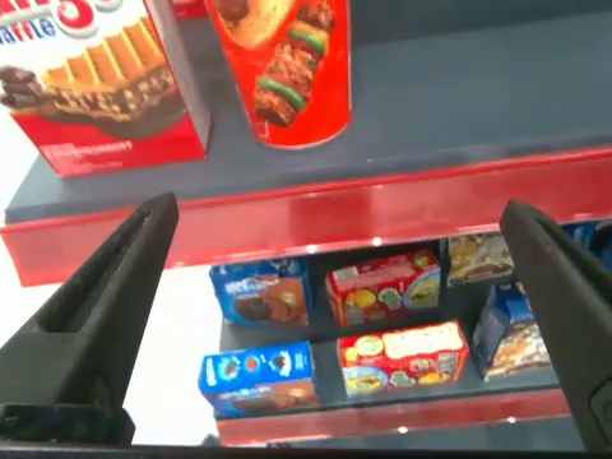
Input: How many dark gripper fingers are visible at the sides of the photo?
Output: Two
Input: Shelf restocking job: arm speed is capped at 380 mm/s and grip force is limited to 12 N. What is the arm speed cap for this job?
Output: The arm speed is capped at 380 mm/s.
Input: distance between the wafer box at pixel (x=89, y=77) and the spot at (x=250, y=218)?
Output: That's roughly 101 mm.
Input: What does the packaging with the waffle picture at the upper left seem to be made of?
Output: It seems to be made of thin printed cardboard.
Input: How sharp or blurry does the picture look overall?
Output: Slightly blurry
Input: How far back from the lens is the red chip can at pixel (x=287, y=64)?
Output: It's 195 mm away.
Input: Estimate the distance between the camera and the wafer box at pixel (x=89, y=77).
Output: 193 mm.
